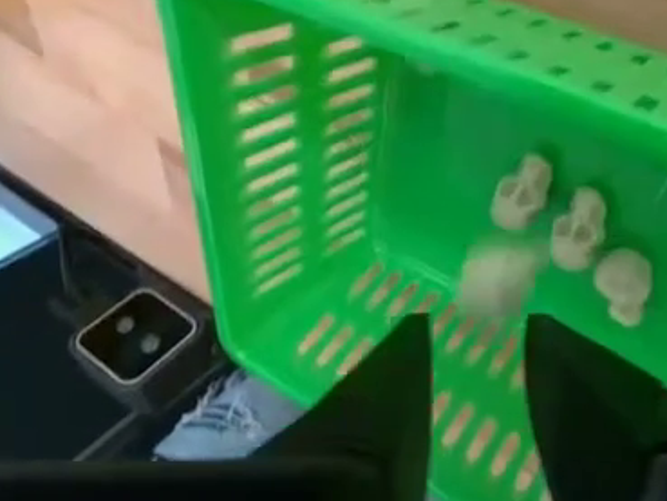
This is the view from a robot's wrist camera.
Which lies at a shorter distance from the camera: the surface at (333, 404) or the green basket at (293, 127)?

the surface at (333, 404)

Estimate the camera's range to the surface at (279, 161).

146 mm

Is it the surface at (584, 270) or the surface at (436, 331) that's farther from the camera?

the surface at (436, 331)

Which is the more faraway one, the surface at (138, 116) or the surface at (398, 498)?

the surface at (138, 116)

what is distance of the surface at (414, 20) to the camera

84 mm

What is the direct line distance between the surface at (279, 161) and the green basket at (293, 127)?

9 mm

